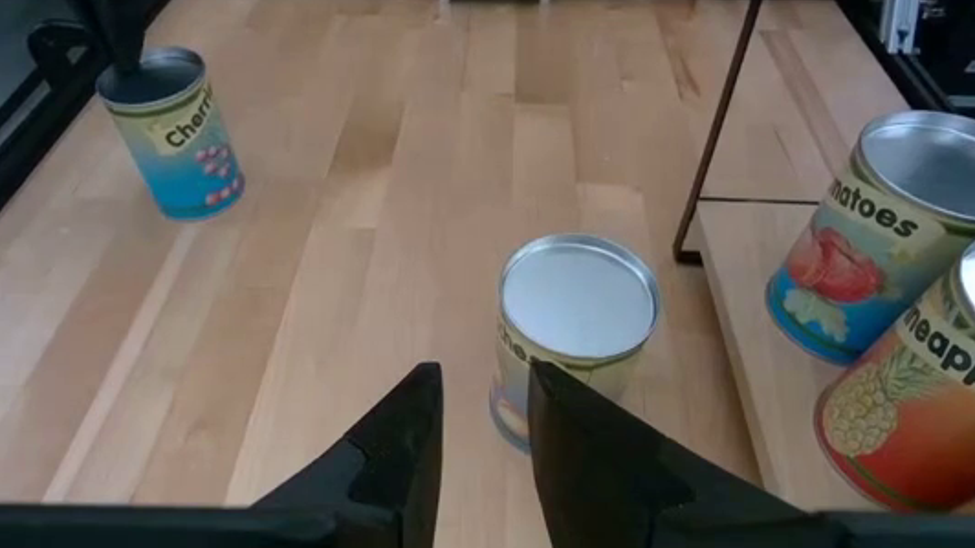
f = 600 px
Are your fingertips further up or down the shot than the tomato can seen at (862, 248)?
Down
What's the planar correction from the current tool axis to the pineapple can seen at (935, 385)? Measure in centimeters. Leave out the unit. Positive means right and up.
(16.2, -4.6)
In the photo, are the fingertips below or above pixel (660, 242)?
Below
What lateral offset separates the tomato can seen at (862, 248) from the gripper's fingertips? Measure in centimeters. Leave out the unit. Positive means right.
16.8
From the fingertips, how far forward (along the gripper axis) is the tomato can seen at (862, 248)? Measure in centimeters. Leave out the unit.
13.5
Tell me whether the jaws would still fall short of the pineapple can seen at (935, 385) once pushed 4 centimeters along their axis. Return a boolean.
True
